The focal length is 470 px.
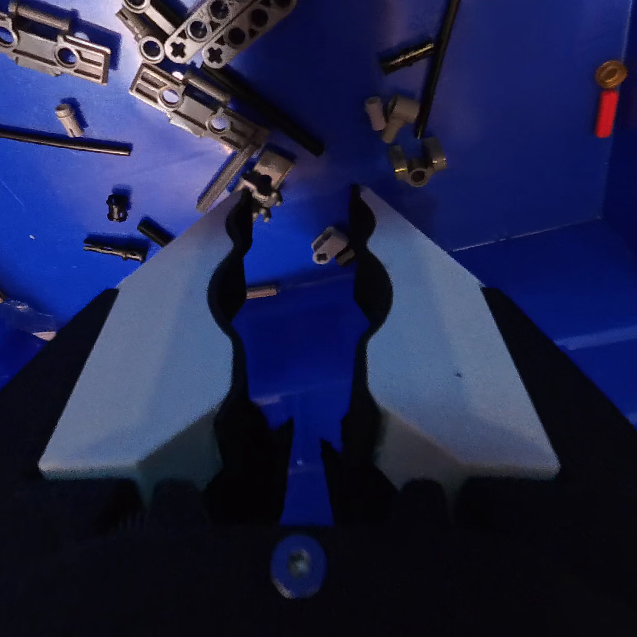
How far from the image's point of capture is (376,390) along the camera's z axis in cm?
7.6

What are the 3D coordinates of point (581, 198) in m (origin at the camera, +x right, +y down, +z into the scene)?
(0.100, -0.048, 0.176)

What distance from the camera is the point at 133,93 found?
0.126m

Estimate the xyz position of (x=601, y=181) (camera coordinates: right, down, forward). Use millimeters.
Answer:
(105, -53, 170)

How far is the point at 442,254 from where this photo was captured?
4.05 inches

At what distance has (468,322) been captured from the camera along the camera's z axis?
0.088 m

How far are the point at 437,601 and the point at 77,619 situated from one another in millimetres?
35

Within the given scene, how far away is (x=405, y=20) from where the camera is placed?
122 mm

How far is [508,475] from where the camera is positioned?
67 mm

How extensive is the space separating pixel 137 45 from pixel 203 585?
0.127m

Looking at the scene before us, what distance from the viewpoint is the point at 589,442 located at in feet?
0.231

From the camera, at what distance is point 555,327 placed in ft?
0.551

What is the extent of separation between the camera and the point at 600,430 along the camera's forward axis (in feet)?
0.237

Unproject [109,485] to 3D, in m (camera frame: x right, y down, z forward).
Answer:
(-0.027, 0.020, 0.064)
